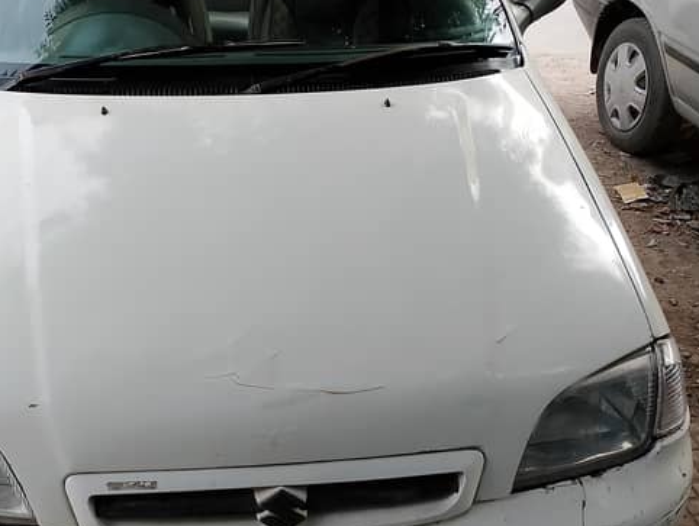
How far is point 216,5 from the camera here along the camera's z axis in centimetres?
286

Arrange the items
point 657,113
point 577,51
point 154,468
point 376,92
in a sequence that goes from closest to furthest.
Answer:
point 154,468 → point 376,92 → point 657,113 → point 577,51

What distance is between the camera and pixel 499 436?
1.73 m

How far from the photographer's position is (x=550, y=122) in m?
2.38

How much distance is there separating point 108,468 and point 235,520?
235mm

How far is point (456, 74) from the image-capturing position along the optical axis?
2475mm

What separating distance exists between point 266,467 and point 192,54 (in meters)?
1.19

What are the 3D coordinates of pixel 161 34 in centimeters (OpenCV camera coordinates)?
(-50, -61, 254)

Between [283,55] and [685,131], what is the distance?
3.23 metres

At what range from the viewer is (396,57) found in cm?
247

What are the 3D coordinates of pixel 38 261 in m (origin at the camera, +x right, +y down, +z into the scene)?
(-0.61, 0.00, 1.85)

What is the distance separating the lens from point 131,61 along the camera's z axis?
2.37m

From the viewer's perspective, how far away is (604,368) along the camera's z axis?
183 centimetres

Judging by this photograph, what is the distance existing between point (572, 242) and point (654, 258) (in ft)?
7.23

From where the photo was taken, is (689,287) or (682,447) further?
(689,287)

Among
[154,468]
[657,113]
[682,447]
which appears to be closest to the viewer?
[154,468]

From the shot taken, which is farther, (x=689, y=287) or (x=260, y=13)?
(x=689, y=287)

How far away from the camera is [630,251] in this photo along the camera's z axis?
2087 mm

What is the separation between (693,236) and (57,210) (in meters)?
3.13

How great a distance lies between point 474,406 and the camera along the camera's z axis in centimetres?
171

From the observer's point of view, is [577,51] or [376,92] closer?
[376,92]

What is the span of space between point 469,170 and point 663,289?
1.96 meters

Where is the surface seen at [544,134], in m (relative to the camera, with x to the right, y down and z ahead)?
(0.47, -0.31, 2.34)
